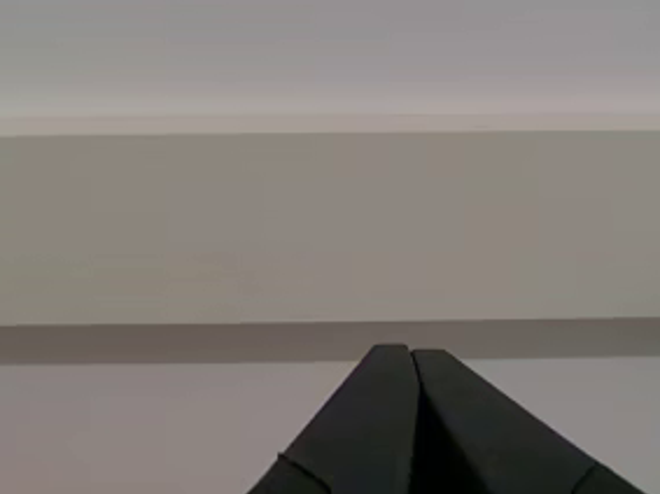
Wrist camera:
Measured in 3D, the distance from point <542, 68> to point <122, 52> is 105 mm.
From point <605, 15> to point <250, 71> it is 90 mm.
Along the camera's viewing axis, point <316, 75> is 229 mm out.
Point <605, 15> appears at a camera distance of 231 mm.
